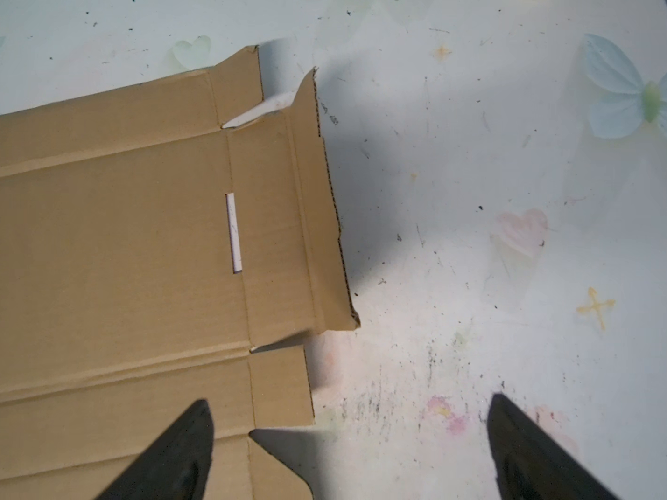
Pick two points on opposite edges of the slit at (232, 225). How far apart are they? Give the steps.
True size ≈ 5.9 cm
Opposite edges: (229, 193), (238, 272)
Size in the image = √((238 - 229)² + (272 - 193)²) = 80 px
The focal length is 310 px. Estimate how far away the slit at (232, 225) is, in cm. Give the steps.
Distance from the camera = focal length · true size / size in the image = 310 · 5.9 / 80 = 22.9 cm
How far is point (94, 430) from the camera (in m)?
0.220
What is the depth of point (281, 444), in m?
0.213
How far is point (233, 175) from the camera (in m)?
0.250
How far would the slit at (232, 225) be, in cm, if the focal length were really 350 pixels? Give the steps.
Distance from the camera = focal length · true size / size in the image = 350 · 5.9 / 80 = 25.8 cm
